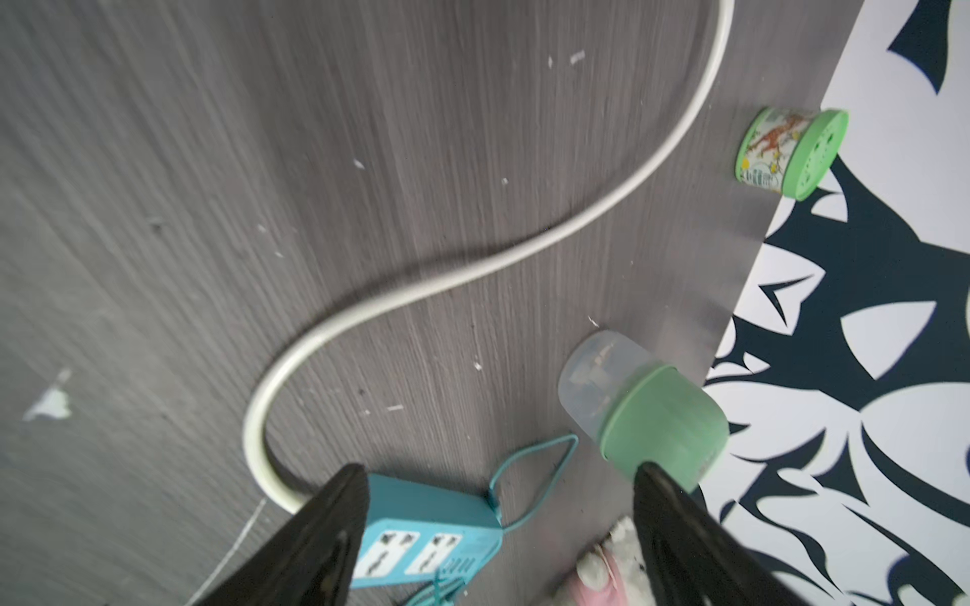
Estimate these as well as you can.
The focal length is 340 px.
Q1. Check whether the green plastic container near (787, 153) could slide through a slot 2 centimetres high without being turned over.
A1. No.

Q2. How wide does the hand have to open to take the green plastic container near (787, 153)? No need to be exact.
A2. 7 centimetres.

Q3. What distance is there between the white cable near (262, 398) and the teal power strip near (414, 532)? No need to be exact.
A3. 13 centimetres.

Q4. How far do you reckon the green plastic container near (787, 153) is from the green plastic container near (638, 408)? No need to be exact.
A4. 23 centimetres.

